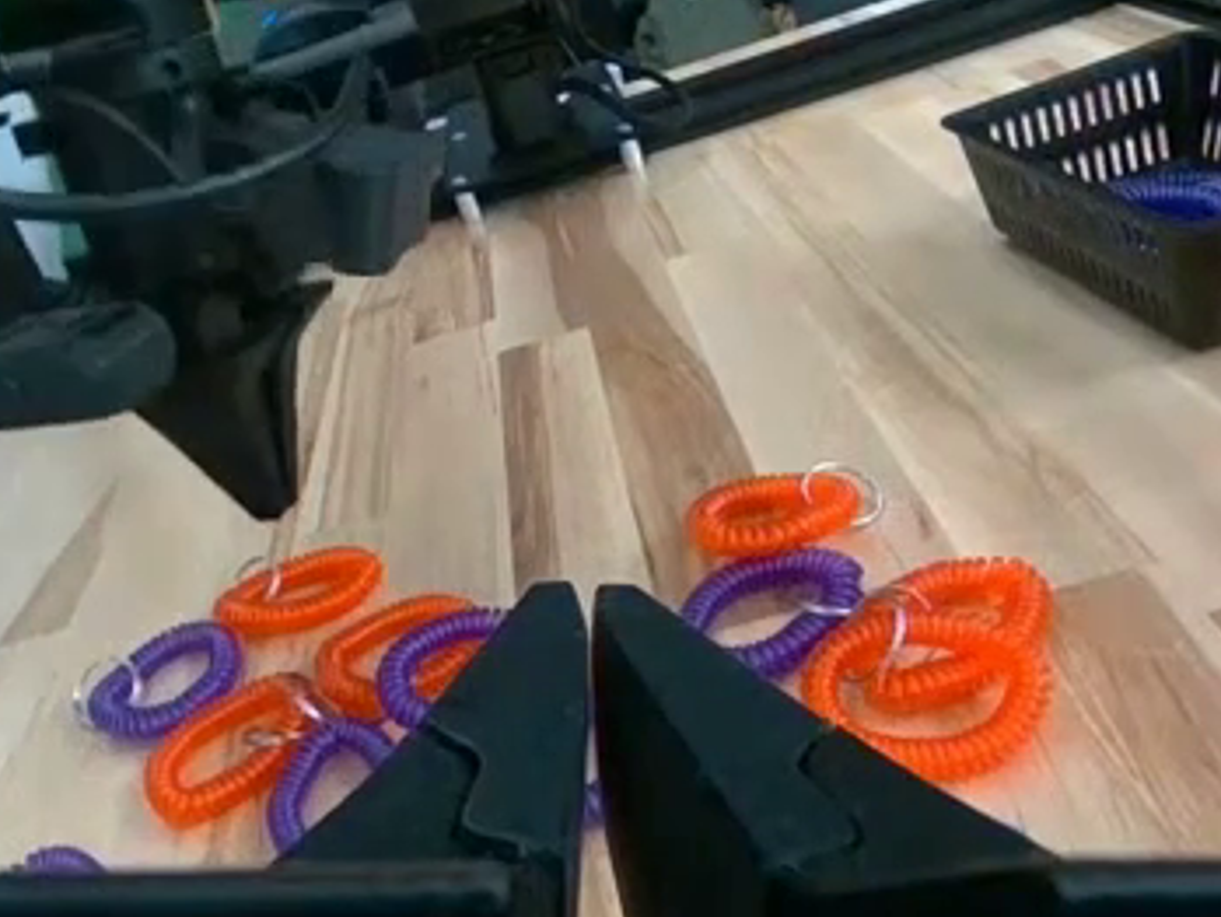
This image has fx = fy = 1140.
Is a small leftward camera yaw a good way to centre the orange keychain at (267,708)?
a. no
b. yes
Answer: b.
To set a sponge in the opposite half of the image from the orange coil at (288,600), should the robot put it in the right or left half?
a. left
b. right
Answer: b.
